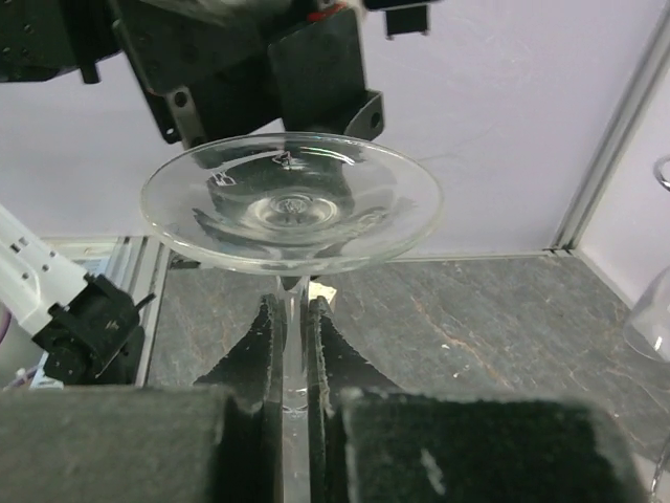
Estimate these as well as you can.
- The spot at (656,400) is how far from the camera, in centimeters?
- Approx. 58.0 centimeters.
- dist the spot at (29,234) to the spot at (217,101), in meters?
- Approx. 0.319 meters.
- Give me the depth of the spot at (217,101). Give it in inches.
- Approx. 7.0 inches.
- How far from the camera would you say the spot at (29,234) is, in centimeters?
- Approx. 39.2 centimeters.
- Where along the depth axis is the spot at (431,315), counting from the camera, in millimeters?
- Approx. 661 millimeters.
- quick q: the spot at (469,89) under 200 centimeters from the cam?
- Yep.
